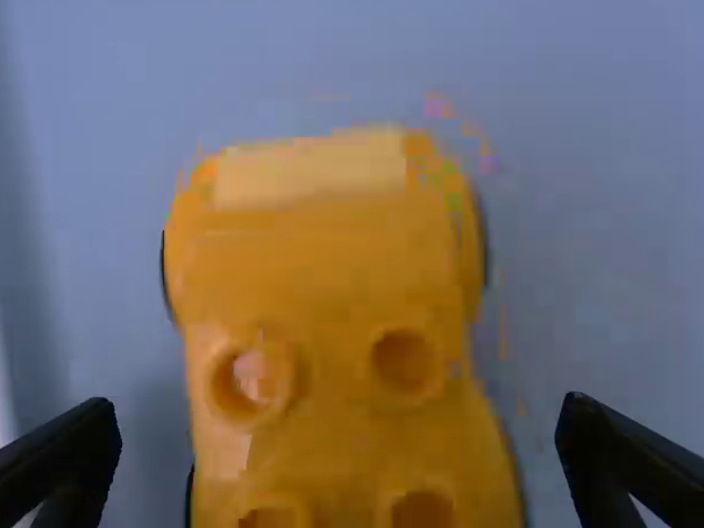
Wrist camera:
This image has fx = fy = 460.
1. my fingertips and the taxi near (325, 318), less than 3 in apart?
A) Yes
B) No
A
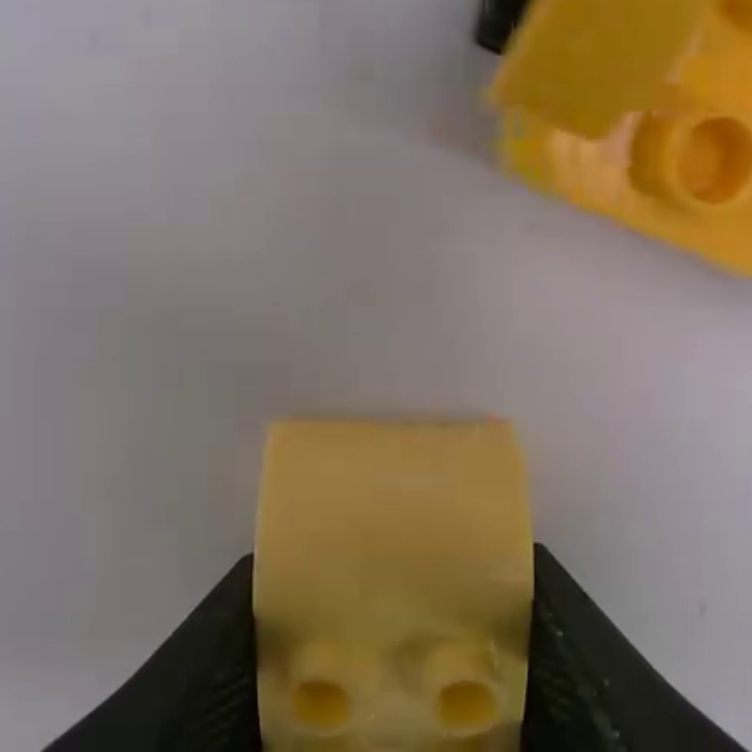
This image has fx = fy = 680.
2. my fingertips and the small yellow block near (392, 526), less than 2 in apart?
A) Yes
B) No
A
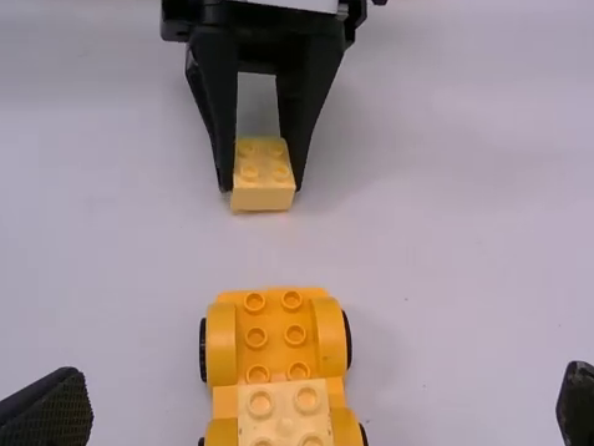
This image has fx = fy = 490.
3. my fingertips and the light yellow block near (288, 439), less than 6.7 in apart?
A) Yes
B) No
A
